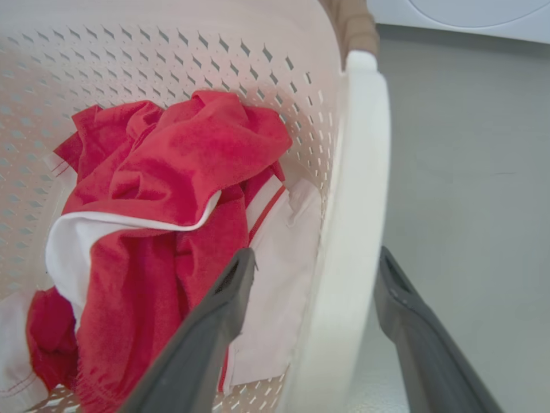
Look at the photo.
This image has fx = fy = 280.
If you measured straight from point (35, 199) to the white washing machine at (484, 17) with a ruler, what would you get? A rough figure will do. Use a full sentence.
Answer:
The straight-line distance between point (35, 199) and the white washing machine at (484, 17) is 37cm.
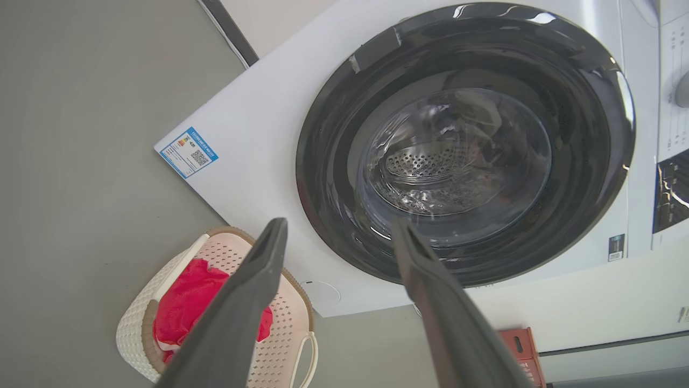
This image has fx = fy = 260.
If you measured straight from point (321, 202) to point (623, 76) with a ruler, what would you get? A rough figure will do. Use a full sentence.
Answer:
The straight-line distance between point (321, 202) and point (623, 76) is 43cm.
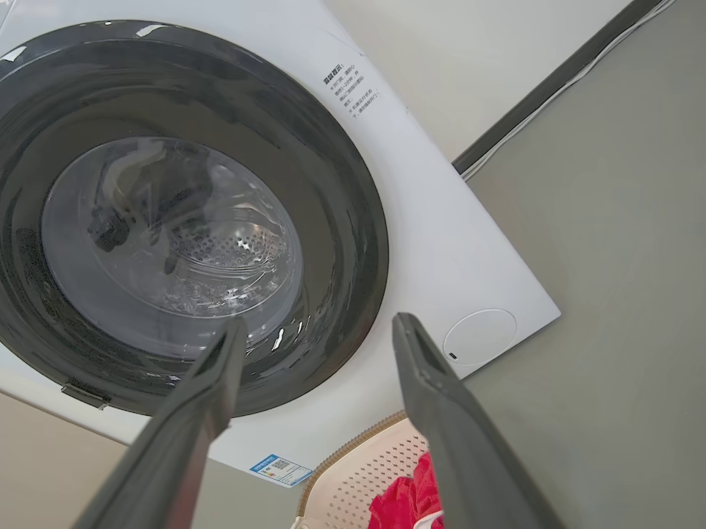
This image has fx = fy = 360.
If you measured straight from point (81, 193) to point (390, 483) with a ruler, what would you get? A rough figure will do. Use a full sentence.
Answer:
The straight-line distance between point (81, 193) and point (390, 483) is 51cm.
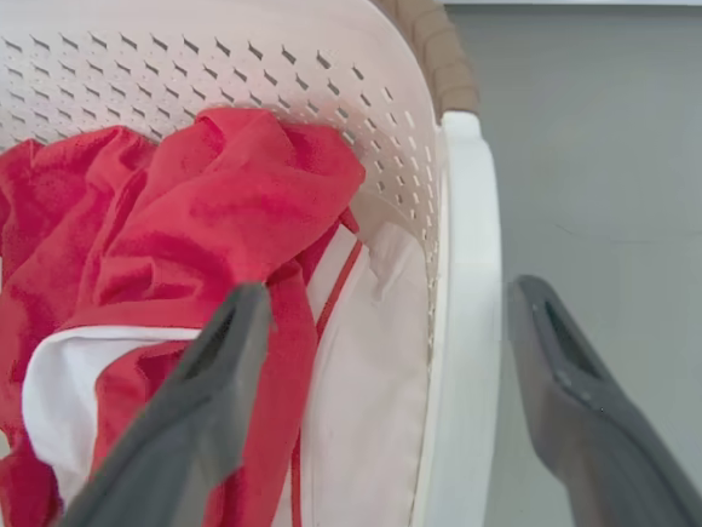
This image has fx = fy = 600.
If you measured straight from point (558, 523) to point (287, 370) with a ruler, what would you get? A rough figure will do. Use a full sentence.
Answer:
The straight-line distance between point (558, 523) and point (287, 370) is 13cm.
